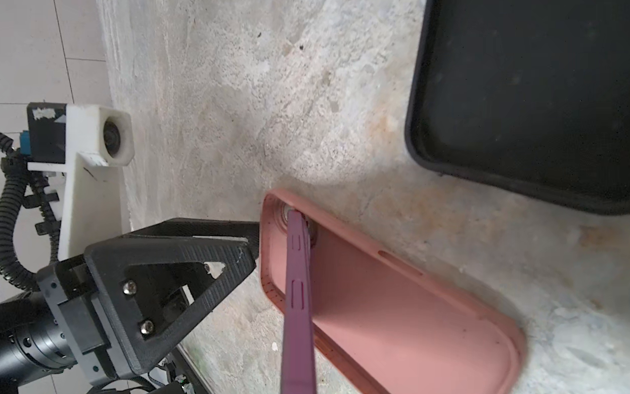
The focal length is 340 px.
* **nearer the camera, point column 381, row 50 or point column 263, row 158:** Point column 381, row 50
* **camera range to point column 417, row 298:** 0.145 m
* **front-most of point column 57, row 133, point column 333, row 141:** Point column 333, row 141
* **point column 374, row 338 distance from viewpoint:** 0.165 m
